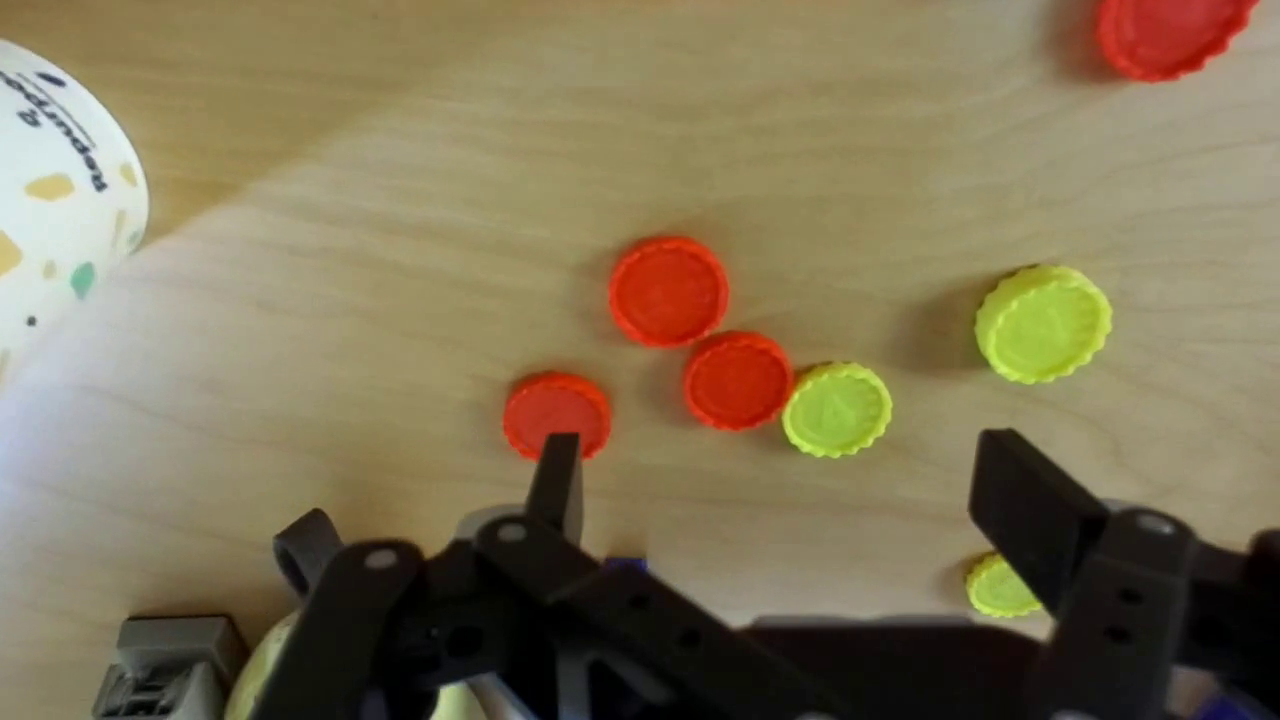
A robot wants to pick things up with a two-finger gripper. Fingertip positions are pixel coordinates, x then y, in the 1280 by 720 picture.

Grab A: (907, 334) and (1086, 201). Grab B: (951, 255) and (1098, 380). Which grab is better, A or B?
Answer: B

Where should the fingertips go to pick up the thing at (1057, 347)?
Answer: [[951, 376], [1125, 252]]

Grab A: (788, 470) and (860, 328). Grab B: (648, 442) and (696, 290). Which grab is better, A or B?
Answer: A

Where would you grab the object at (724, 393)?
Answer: [[659, 363], [895, 429]]

